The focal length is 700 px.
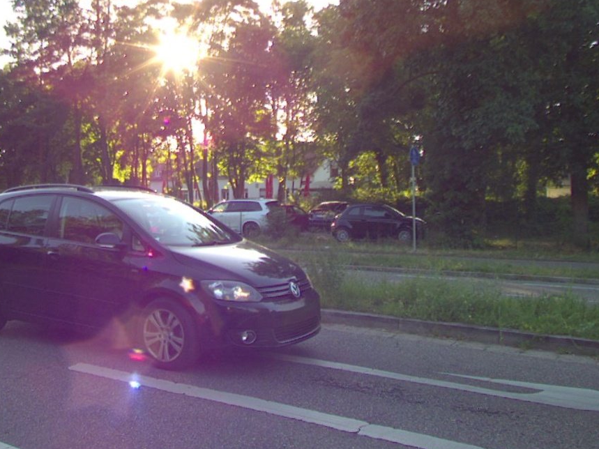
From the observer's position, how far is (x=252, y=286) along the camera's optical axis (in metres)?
5.94

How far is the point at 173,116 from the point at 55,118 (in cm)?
851

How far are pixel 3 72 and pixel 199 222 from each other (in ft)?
172

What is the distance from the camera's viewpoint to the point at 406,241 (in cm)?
2760

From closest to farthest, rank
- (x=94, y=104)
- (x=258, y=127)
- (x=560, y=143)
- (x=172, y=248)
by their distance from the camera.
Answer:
(x=172, y=248) < (x=560, y=143) < (x=258, y=127) < (x=94, y=104)

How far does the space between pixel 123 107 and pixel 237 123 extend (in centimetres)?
779

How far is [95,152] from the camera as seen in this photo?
192 ft

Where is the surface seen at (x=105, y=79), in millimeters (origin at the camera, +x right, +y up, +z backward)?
(-12865, 9437, -44819)

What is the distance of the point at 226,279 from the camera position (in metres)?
5.84

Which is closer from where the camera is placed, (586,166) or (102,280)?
(102,280)

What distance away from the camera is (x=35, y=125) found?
179ft

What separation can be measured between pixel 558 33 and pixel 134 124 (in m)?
27.7

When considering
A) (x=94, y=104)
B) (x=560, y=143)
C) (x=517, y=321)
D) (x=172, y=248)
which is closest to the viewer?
(x=172, y=248)

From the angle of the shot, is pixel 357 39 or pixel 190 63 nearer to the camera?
pixel 357 39

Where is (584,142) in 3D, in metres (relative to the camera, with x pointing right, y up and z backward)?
(8.15, 2.39, -22.67)

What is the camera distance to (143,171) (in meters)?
59.5

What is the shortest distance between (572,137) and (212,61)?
2964cm

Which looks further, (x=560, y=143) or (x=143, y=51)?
(x=143, y=51)

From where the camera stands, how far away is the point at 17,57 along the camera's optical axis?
5335cm

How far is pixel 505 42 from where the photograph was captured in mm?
23257

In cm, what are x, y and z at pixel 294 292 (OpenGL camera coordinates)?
(-6, -57, -615)

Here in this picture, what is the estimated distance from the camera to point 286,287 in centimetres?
614

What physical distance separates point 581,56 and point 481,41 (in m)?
4.52
